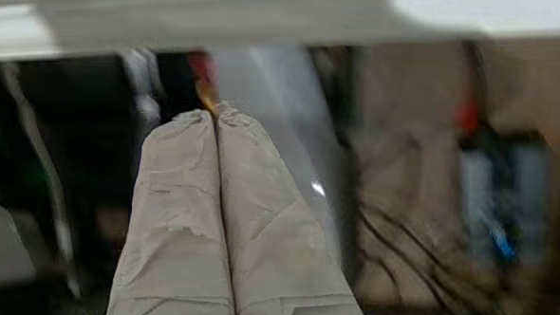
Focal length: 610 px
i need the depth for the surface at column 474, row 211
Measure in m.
0.983 m, roughly.
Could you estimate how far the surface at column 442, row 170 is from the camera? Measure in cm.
The depth is 98.0 cm.
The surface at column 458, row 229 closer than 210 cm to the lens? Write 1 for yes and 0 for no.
1
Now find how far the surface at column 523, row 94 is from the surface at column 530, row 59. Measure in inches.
approx 2.1 in
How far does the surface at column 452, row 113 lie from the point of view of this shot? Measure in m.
0.925 m.
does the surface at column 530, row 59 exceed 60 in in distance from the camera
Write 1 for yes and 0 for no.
0
